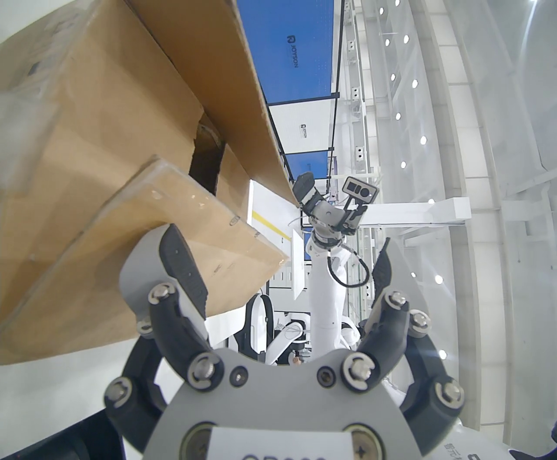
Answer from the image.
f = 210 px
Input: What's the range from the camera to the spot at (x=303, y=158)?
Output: 4288 millimetres
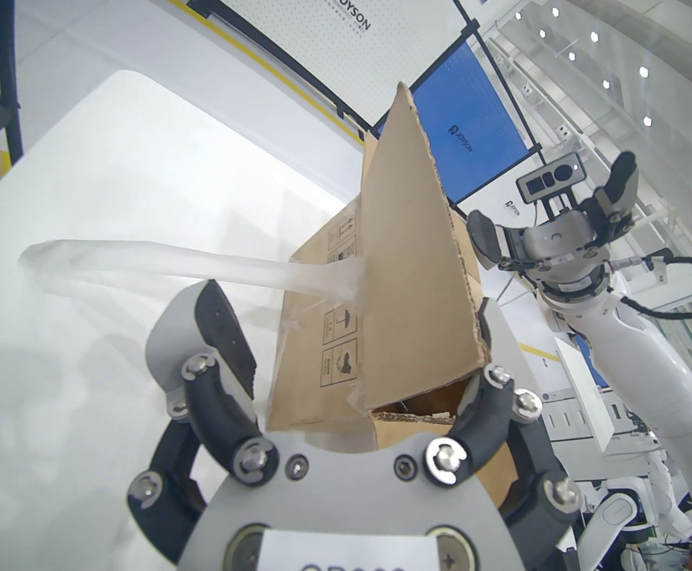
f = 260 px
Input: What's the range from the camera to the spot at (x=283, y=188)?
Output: 457 millimetres
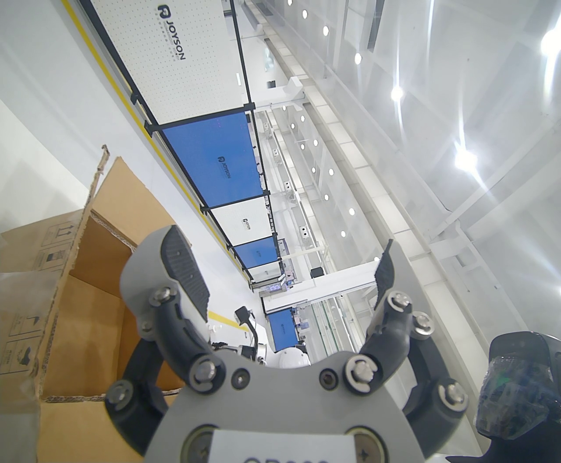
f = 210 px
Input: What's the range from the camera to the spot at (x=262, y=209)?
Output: 3796 millimetres
